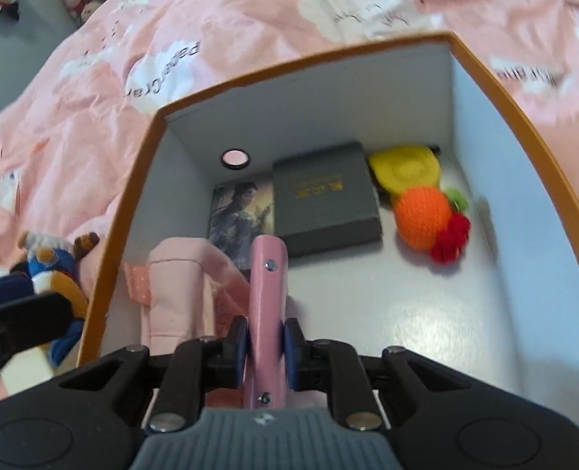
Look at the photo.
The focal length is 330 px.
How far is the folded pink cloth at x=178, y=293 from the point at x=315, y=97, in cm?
15.5 centimetres.
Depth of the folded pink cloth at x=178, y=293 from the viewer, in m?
0.158 metres.
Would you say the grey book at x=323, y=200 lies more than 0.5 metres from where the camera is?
No.
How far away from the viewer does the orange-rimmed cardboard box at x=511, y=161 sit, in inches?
5.7 inches.
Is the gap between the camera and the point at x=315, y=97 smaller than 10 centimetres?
No.
